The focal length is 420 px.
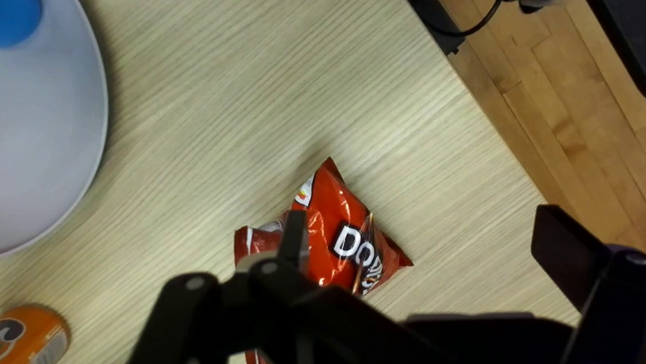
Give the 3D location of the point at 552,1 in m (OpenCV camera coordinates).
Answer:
(0.222, -0.175, 0.399)

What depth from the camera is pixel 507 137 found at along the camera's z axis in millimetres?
1153

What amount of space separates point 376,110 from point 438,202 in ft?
0.31

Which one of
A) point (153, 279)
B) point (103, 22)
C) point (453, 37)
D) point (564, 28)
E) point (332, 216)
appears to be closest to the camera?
point (332, 216)

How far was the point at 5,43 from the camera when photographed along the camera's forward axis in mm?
287

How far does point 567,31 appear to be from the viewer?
109.0 cm

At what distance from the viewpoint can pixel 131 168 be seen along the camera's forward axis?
0.33m

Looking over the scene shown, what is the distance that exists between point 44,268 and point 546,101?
1188mm

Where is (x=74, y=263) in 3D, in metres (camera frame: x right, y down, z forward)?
(-0.196, 0.064, 0.344)

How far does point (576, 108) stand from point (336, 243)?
45.13 inches

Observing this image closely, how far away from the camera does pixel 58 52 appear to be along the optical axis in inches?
11.84

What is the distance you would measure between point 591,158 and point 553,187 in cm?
13.5

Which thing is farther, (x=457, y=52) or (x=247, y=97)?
(x=457, y=52)

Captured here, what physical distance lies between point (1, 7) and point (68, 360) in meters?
0.28

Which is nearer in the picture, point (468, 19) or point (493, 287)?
point (493, 287)

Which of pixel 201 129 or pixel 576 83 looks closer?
pixel 201 129

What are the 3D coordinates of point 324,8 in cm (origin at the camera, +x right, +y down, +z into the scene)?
(0.1, -12.5, 30.3)

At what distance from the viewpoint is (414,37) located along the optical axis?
1.016 ft

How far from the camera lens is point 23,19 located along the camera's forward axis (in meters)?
0.28

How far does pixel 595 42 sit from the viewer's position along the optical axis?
3.614ft

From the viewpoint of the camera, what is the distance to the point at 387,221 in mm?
347

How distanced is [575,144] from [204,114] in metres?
1.17

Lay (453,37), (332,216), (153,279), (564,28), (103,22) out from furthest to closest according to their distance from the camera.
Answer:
(564,28) → (453,37) → (153,279) → (103,22) → (332,216)
